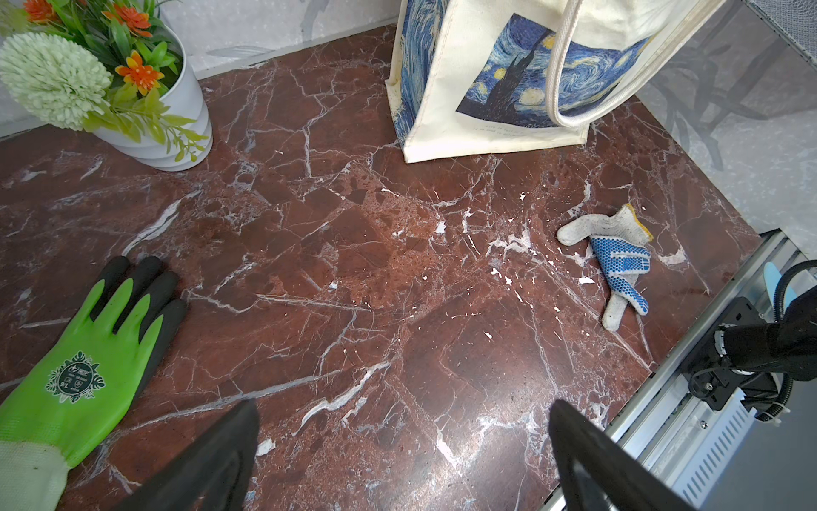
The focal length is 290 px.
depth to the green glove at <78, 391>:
11.0 inches.
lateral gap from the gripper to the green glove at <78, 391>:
Left: 12.6 inches.
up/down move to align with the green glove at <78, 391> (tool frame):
Down: 5.9 inches.
